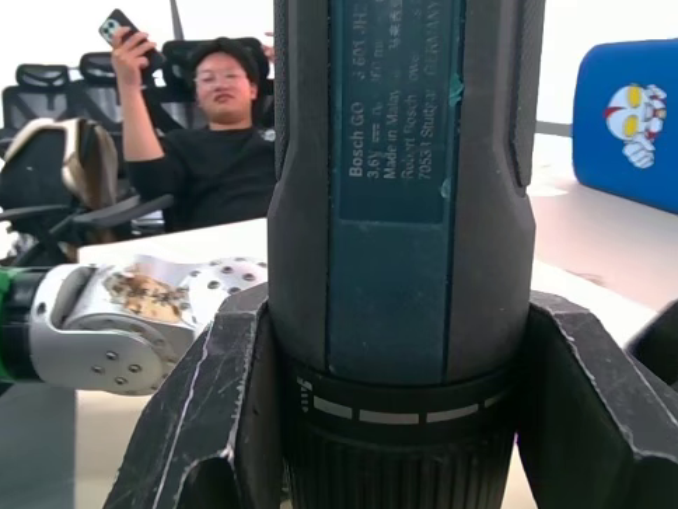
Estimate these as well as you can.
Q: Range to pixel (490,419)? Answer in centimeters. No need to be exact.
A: 7 cm.
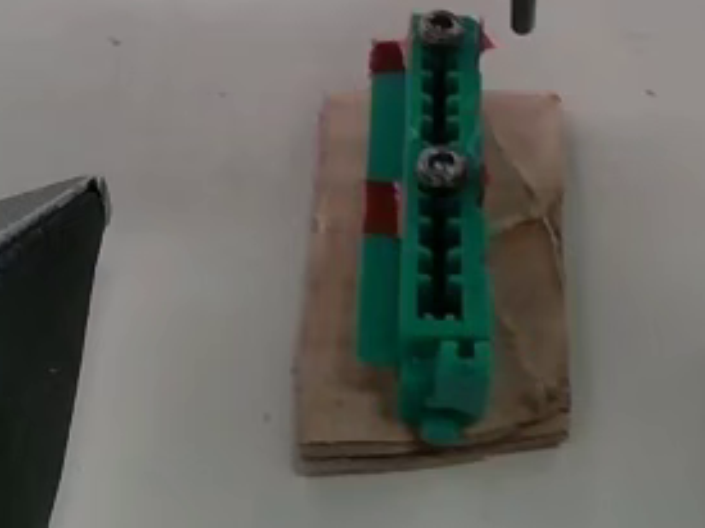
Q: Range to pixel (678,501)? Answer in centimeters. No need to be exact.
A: 10 cm.
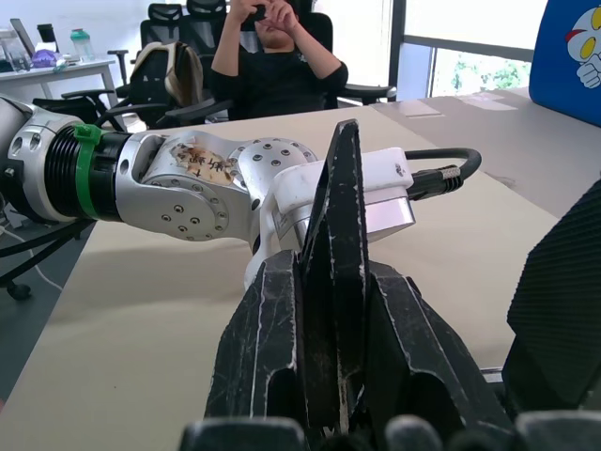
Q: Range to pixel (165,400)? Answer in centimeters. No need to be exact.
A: 18 cm.
